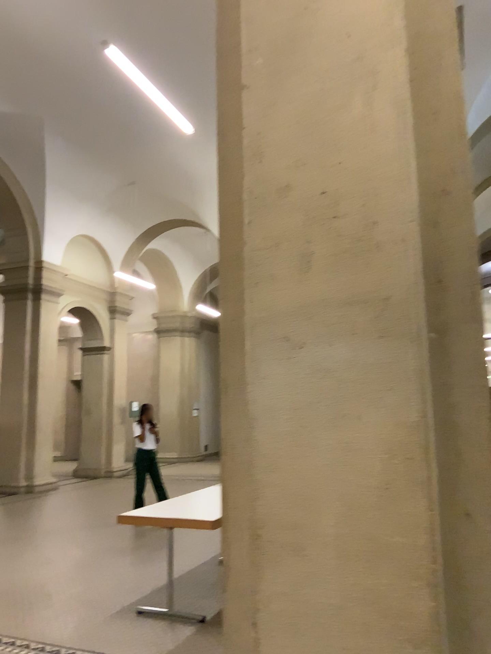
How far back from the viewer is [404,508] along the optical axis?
155cm

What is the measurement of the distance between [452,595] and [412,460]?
0.46 meters

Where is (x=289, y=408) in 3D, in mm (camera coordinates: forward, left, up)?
(1707, -133, -262)

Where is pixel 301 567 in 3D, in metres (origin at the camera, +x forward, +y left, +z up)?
(1.62, -0.16, -0.72)

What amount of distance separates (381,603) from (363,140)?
4.55ft

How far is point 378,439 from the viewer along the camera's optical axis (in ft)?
5.25

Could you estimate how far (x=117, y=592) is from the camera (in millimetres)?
4406

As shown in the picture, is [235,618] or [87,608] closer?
[235,618]

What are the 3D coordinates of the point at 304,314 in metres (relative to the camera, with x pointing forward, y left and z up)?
(1.73, -0.18, 0.03)

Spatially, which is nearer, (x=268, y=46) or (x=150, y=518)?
(x=268, y=46)

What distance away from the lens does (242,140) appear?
191 centimetres

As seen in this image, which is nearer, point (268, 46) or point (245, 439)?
point (245, 439)

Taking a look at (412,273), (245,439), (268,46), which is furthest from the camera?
(268,46)

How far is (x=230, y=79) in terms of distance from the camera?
2146 millimetres

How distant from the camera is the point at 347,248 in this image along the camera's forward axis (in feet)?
5.62

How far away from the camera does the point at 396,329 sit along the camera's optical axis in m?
1.62

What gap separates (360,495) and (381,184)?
3.11 ft

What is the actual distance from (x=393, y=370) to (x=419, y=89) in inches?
39.2

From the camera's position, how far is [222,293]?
2.07m

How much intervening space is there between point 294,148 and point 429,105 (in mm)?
493

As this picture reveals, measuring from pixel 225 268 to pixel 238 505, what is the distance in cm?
85

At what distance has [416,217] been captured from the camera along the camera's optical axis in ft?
5.63

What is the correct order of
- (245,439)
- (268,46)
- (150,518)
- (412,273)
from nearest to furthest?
(412,273)
(245,439)
(268,46)
(150,518)
